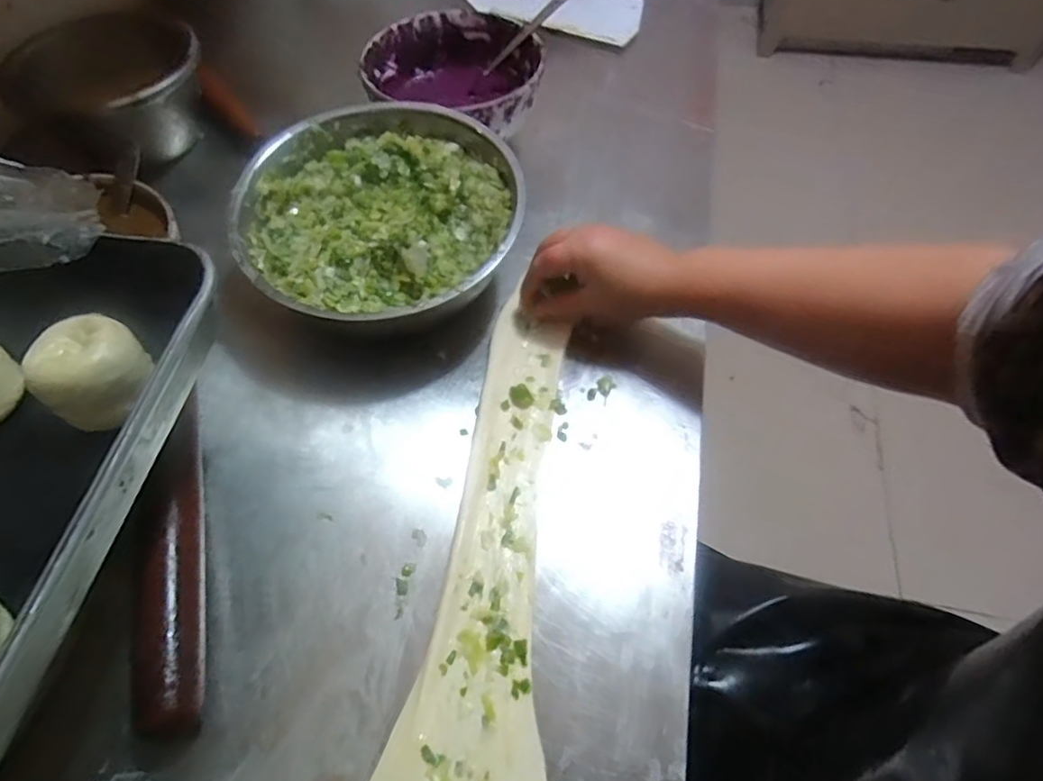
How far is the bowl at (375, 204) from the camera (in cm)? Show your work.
Edge pixels: (227, 217), (522, 217)
Actual size ≈ 25.5 cm
Size in the image = 522 − 227 = 295 px
Focal length ≈ 590 px
Depth = focal length × actual size / size in the image = 590 × 25.5 / 295 = 51.0 cm
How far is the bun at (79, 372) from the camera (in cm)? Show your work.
Edge pixels: (33, 342), (130, 411)
Actual size ≈ 6.8 cm
Size in the image = √((130 − 33)² + (411 − 342)²) = 119 px
Depth = focal length × actual size / size in the image = 590 × 6.8 / 119 = 33.7 cm
